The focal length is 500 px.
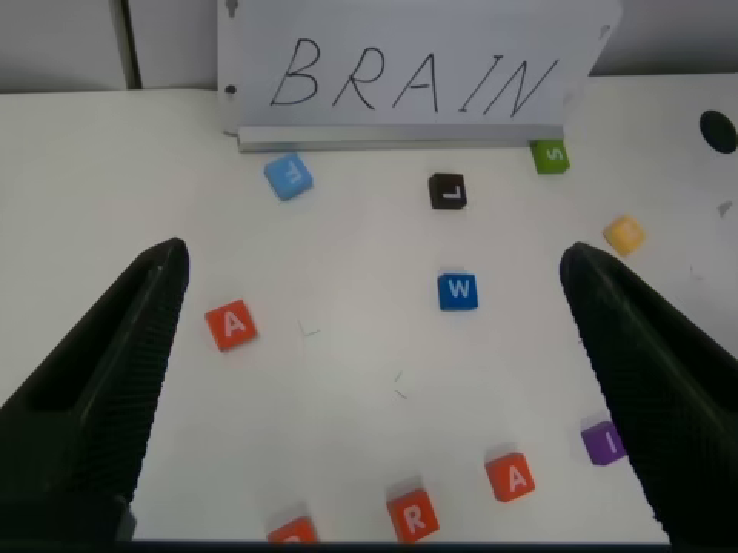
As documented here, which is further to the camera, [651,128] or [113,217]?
[651,128]

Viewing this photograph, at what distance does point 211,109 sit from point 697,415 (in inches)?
16.64

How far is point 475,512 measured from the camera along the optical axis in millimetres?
402

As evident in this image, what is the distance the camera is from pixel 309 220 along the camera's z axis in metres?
0.42

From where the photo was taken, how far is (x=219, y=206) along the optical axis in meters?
0.40

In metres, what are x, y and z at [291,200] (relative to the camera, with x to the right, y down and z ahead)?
(-0.067, -0.065, 0.423)

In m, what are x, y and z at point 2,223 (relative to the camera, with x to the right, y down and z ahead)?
(-0.270, -0.039, 0.343)

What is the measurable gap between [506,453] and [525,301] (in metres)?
0.14

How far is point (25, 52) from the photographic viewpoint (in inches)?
13.66

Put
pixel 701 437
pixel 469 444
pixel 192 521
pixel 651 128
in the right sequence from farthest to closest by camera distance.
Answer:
pixel 651 128 → pixel 469 444 → pixel 192 521 → pixel 701 437

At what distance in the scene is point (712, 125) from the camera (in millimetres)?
629

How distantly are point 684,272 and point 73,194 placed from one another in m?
0.59

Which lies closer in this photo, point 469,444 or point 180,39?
point 180,39

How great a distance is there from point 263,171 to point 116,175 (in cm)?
11.8

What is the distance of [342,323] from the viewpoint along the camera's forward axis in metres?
0.41

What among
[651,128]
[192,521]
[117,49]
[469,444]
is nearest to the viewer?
[192,521]

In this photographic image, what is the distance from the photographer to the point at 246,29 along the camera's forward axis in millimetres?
350

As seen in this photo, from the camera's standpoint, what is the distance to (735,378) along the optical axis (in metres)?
0.09

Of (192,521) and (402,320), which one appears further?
(402,320)

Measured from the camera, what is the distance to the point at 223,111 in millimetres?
393

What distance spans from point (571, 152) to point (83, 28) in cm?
46.8

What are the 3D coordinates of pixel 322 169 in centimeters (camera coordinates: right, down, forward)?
(-4.2, -9.5, 44.0)

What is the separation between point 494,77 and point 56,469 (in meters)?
0.47
